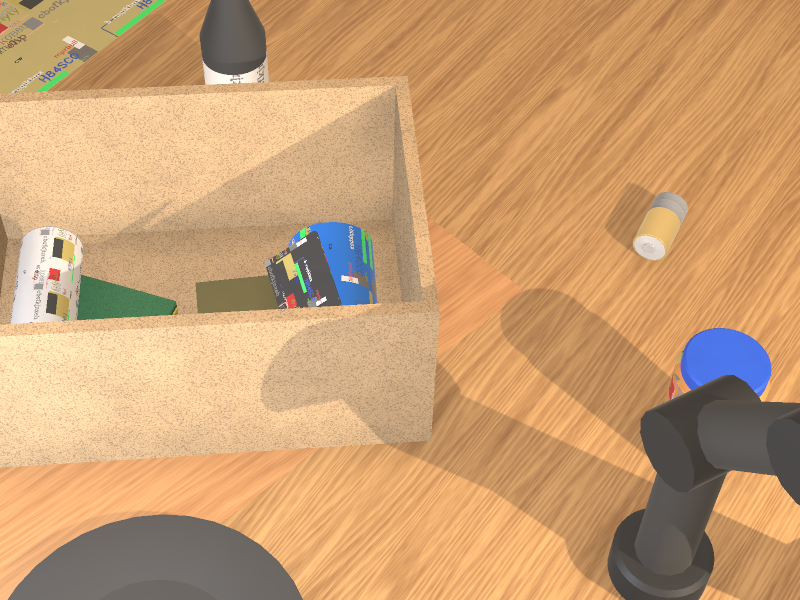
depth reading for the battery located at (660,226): 121.8 centimetres.
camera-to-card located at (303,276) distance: 106.4 centimetres.
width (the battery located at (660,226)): 3.1 centimetres.
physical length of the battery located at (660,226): 6.8 centimetres.
